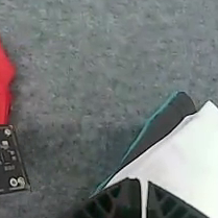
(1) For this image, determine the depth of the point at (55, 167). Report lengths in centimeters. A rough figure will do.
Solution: 39 cm
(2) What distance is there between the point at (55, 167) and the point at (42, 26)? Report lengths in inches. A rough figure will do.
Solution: 5 in
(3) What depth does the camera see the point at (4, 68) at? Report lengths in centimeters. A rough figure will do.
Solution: 41 cm
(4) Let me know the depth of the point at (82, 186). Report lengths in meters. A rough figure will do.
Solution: 0.39 m
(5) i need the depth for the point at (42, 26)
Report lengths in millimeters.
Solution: 445 mm
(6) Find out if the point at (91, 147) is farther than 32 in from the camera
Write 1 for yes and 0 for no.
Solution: 0
